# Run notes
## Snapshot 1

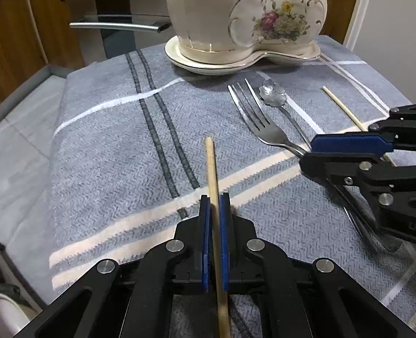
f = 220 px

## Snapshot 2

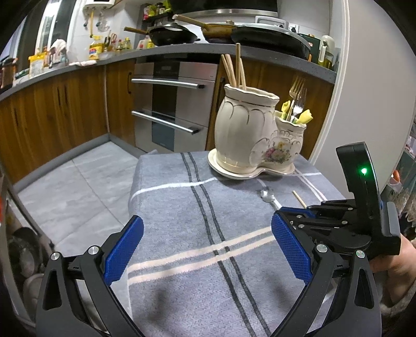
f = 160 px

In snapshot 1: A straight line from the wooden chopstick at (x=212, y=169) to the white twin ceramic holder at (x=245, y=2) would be 5.1 inches long.
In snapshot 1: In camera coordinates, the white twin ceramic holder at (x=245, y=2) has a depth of 5.3 inches.
